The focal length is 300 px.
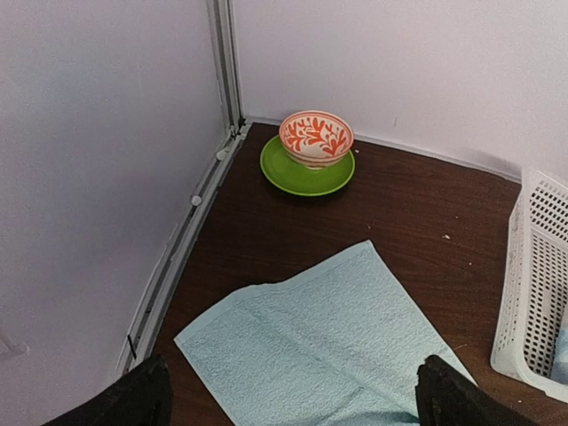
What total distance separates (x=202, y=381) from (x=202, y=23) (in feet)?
1.629

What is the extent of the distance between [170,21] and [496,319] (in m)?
0.596

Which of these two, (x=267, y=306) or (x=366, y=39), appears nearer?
(x=267, y=306)

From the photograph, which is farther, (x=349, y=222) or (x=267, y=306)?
(x=349, y=222)

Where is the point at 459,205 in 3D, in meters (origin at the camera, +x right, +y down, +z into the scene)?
(0.283, -0.028, 0.451)

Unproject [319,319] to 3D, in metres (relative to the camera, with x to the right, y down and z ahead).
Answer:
(0.033, 0.117, 0.342)

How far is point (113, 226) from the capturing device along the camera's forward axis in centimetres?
30.2

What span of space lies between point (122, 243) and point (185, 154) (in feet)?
0.597

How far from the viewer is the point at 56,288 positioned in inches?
8.58

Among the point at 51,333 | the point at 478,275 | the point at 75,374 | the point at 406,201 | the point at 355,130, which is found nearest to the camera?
the point at 51,333

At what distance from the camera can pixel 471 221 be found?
1.422 feet

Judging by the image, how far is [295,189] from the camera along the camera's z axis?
447 mm

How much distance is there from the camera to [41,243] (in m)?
0.195

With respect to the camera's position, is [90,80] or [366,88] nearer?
[90,80]

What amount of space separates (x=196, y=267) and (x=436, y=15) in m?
0.505

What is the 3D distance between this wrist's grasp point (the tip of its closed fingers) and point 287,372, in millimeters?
244

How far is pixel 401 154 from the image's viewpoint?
0.512 meters

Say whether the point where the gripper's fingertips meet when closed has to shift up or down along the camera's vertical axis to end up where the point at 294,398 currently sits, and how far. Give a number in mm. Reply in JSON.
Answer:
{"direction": "down", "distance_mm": 142}

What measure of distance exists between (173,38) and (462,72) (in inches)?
17.47

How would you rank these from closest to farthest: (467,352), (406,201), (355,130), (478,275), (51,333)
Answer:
1. (51,333)
2. (467,352)
3. (478,275)
4. (406,201)
5. (355,130)

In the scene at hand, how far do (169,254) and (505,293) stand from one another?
19.89 inches

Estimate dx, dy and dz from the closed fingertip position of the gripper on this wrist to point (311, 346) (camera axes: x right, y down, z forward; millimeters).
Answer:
(20, 83, 213)

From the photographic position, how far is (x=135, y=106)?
11.51 inches

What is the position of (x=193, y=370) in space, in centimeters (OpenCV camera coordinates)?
(-11.5, 17.4, 30.7)

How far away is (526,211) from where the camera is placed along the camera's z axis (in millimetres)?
316

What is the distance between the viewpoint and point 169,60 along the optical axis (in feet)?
1.079

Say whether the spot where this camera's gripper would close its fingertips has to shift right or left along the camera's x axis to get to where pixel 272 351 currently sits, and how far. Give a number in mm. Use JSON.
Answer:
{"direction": "left", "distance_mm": 24}
